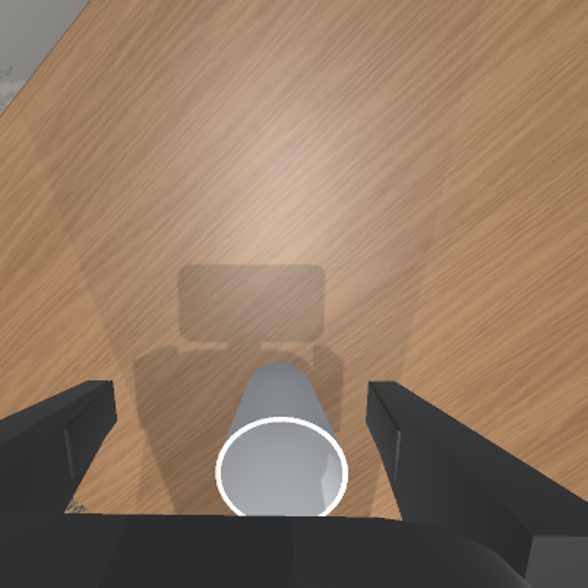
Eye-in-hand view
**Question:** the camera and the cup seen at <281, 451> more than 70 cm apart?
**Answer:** no

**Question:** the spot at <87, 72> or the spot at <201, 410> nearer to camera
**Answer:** It looks like the spot at <87, 72> is nearer.

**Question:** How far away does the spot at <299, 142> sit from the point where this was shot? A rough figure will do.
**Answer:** 31 cm from the camera.

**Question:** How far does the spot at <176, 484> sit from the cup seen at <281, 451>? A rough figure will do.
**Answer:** Best guess: 12 cm.

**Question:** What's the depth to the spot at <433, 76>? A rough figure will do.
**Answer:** Maybe 31 cm.

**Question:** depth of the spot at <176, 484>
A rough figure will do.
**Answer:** Looks like 37 cm.

